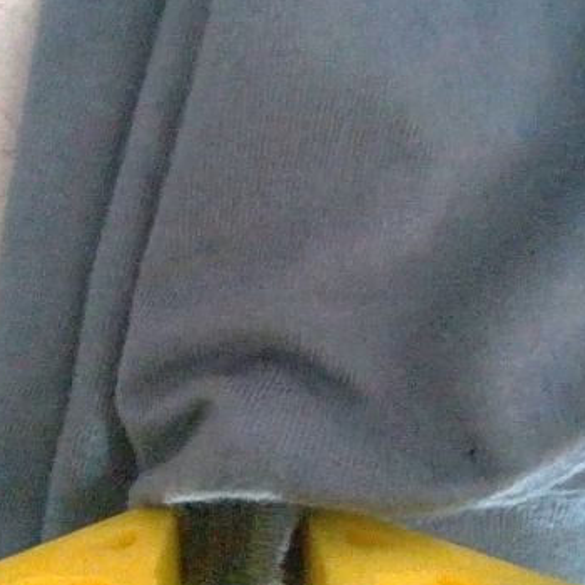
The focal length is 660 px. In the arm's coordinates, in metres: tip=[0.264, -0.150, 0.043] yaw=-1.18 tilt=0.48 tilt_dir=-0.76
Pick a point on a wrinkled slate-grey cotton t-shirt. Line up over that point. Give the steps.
Wrinkled slate-grey cotton t-shirt: pixel (391, 226)
Going straight down, the gripper lands at: (241, 539)
Offset right in the image ≈ 0.030 m
Offset up in the image ≈ 0.042 m
Image right, in the arm's axes = (cos(yaw), sin(yaw)) = (cos(-1.18), sin(-1.18)) = (0.381, -0.925)
Image up, in the arm's axes = (-sin(yaw), cos(yaw)) = (0.925, 0.381)
Move = offset right × image right + offset up × image up = 0.030 × (0.381, -0.925) + 0.042 × (0.925, 0.381) = (0.050, -0.012) m
Goal = tip + move = (0.264, -0.150) + (0.050, -0.012) = (0.314, -0.162) m
Distance to move = √(0.050² + (-0.012)²) = 0.051 m
Lined up before the move (within 0.02 m)? 0.051 ≥ 0.02, so no
